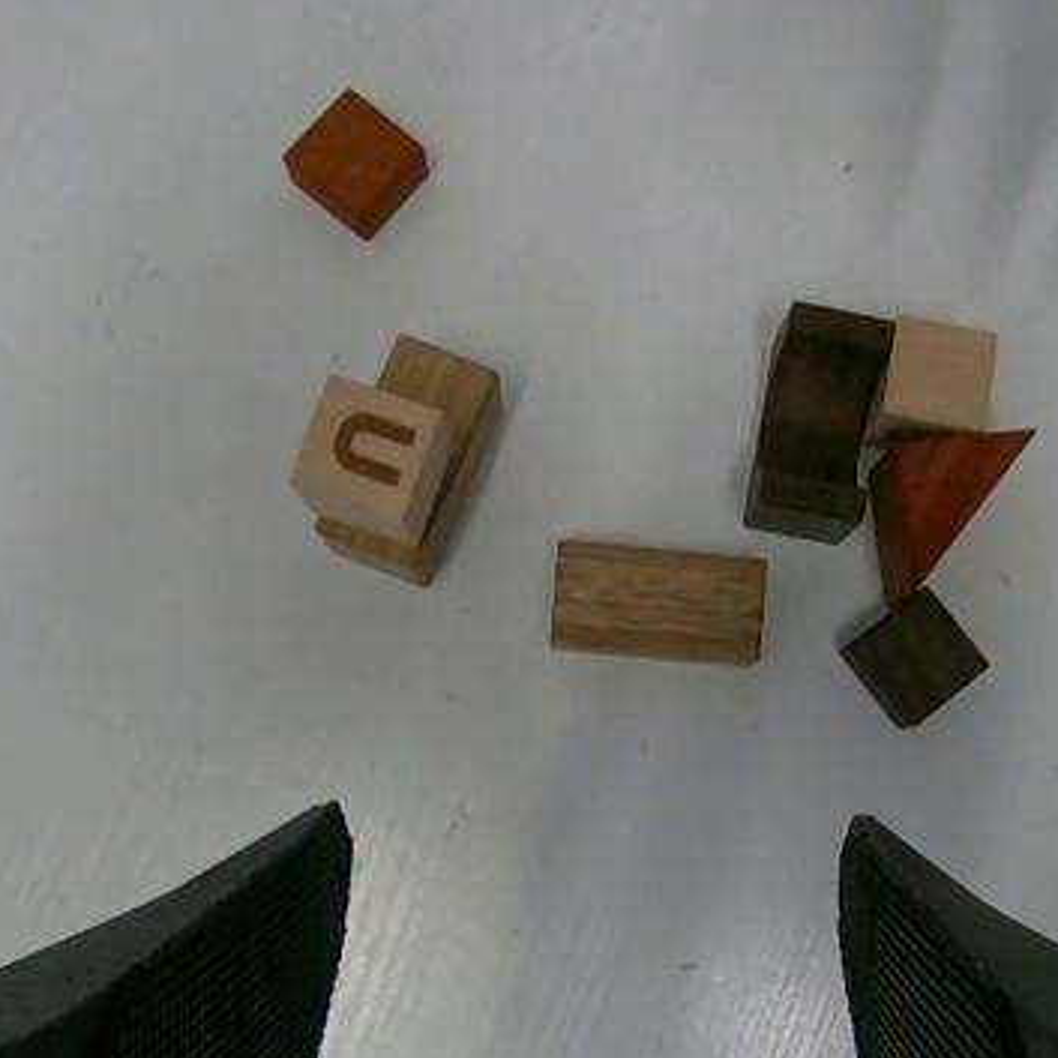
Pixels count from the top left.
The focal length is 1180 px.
Is the dark block at (915, 657) less than 6 cm wide from edge to edge?
A: No
B: Yes
B: Yes
With the dark block at (915, 657) as the goal, is the required motion of the tan block at (376, 457) to the left or to the right in the image?
A: right
B: left
A: right
Against the tan block at (376, 457), is the dark block at (915, 657) down or up in the picture?
A: up
B: down
B: down
